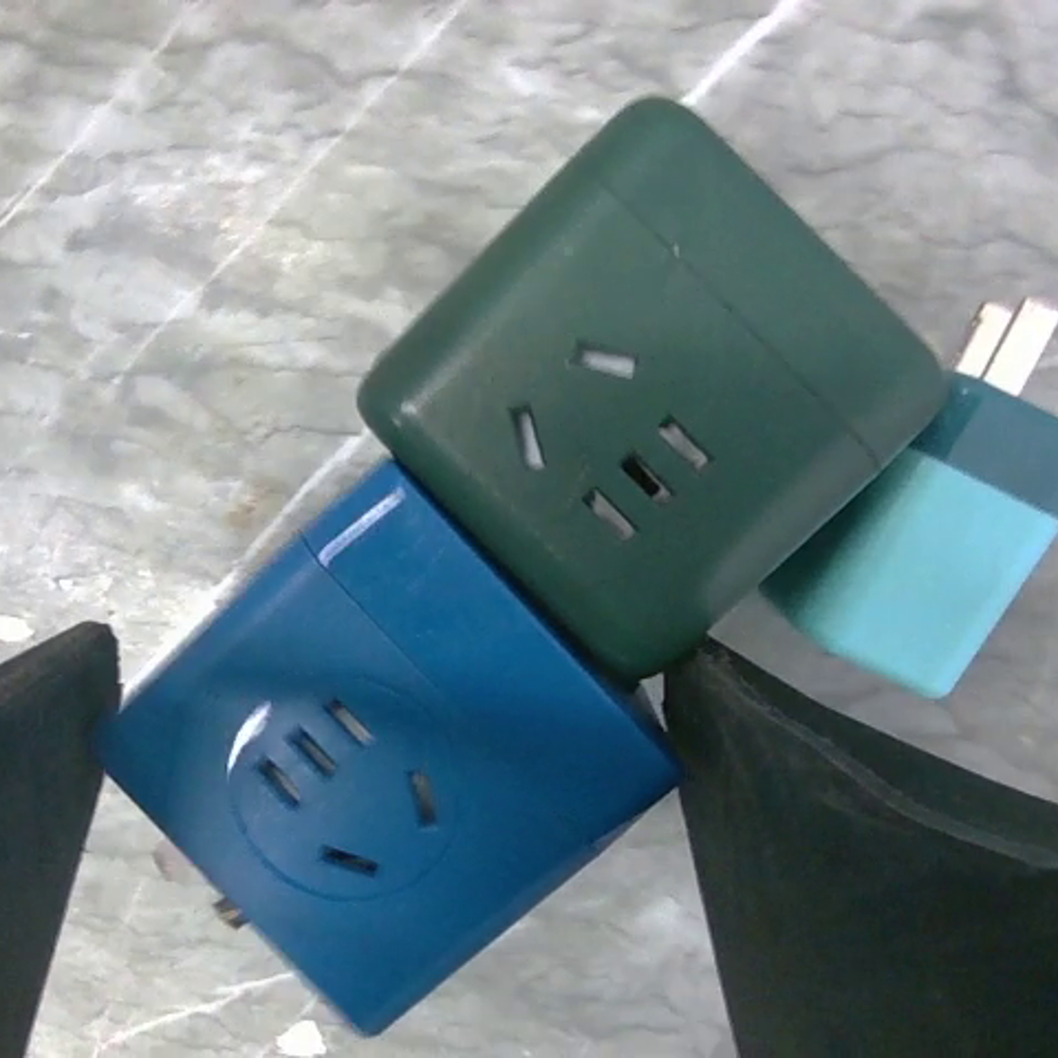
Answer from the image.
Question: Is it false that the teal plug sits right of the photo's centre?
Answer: no

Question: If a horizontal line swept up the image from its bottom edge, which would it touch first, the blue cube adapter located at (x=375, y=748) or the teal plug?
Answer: the blue cube adapter

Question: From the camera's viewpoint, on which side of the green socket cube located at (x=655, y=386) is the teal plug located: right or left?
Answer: right

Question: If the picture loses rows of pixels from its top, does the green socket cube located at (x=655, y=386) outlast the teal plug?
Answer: no

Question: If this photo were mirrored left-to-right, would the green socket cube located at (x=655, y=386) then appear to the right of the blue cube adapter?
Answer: no

